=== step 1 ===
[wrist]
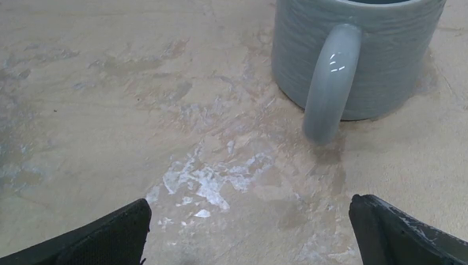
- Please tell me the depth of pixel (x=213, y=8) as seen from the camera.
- The distance from the camera to pixel (x=213, y=8) is 0.293 metres.
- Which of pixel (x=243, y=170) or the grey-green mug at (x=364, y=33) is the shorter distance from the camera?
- In the comparison between pixel (x=243, y=170) and the grey-green mug at (x=364, y=33), the closer to the camera is the grey-green mug at (x=364, y=33).
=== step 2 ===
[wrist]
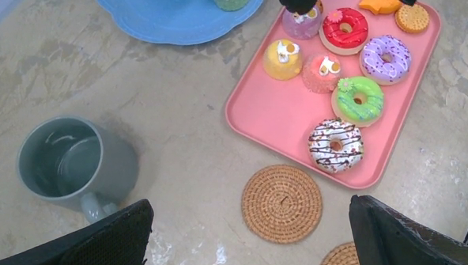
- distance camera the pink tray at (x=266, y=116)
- Looking through the camera, the pink tray at (x=266, y=116) is about 0.456 metres away.
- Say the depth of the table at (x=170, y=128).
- The camera depth at the table at (x=170, y=128) is 0.465 metres.
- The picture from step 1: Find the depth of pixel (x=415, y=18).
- Measured from the camera, pixel (x=415, y=18) is 0.157 metres away.
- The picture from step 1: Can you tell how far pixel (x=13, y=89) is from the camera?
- Pixel (x=13, y=89) appears at a camera distance of 0.262 metres.
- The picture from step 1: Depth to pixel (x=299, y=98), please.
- The distance between the lens and pixel (x=299, y=98) is 0.217 metres.
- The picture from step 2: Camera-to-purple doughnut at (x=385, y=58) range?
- The camera is separated from the purple doughnut at (x=385, y=58) by 0.443 metres.
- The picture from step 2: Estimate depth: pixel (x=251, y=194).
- The z-distance from the camera to pixel (x=251, y=194) is 0.423 metres.
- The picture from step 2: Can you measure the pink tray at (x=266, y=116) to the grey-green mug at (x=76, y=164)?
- The actual distance between the pink tray at (x=266, y=116) and the grey-green mug at (x=76, y=164) is close to 0.248 metres.
